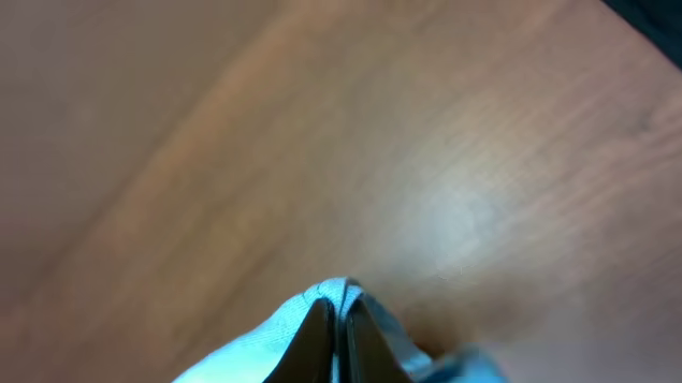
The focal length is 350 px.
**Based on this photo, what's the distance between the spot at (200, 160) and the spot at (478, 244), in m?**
0.366 m.

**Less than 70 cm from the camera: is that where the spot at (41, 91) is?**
Yes.

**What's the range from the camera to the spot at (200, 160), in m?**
0.473 m.

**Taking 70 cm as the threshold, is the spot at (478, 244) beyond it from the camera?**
No.

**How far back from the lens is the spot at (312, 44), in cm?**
41.6 cm.

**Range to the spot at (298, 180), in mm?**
394 mm.

